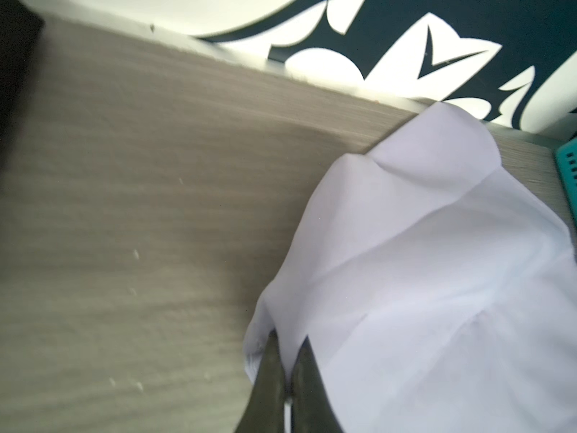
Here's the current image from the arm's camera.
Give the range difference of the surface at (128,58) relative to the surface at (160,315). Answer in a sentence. Measured from the camera, the surface at (128,58) sits behind the surface at (160,315) by 0.026 metres.
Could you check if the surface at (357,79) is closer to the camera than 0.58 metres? Yes.
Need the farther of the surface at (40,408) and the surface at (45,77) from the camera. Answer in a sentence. Seen from the camera, of the surface at (40,408) and the surface at (45,77) the further one is the surface at (45,77).
